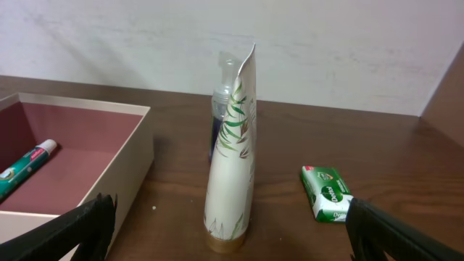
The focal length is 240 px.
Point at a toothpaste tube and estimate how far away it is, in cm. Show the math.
Pixel: (17, 173)
Endpoints: (18, 161), (30, 174)
Span in the image = sqrt((30 - 18)^2 + (174 - 161)^2) = 18 px
Real span: about 2.3 cm
Distance = focal length * real span / span in the image = 240 * 2.3 / 18 = 30.7 cm
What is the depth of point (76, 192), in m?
0.304
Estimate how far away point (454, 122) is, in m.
0.557
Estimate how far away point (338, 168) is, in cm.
41.1
